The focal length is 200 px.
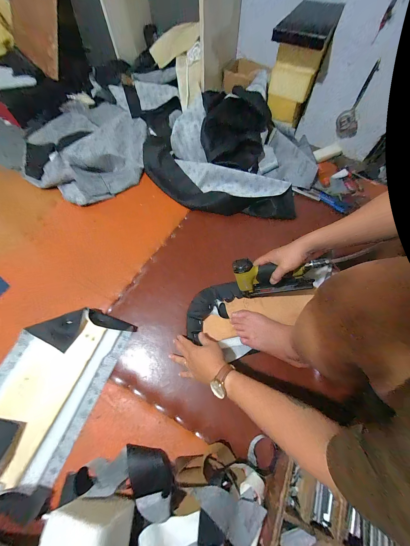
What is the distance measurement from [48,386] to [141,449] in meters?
0.290

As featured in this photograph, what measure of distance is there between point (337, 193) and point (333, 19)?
1.776ft

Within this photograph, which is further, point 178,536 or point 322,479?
point 178,536

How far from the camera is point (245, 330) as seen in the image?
0.553 meters

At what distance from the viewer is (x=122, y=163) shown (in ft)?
2.721

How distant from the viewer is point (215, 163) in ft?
2.646

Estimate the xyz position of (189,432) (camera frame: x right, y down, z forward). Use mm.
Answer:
(-38, 397, 500)

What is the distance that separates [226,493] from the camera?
411 mm

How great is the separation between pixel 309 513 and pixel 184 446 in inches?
10.68

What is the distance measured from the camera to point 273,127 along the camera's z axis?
34.68 inches

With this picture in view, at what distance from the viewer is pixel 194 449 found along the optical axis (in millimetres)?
477

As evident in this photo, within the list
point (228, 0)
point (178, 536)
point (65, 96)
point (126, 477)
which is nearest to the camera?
point (178, 536)

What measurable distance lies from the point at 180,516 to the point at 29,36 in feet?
6.091

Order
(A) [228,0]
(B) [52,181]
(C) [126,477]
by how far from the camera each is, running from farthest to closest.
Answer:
(A) [228,0] > (B) [52,181] > (C) [126,477]

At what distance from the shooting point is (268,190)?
798mm

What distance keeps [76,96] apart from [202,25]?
27.31 inches

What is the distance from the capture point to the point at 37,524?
43.1cm

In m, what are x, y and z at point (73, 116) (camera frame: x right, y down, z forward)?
(-0.610, -0.726, 0.933)

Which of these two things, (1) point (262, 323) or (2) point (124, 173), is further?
(2) point (124, 173)

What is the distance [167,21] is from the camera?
1.220 m

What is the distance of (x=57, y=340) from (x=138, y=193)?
1.924 ft

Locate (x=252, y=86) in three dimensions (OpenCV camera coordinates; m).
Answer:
(0.218, -0.855, 0.921)

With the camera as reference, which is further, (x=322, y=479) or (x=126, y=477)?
(x=126, y=477)
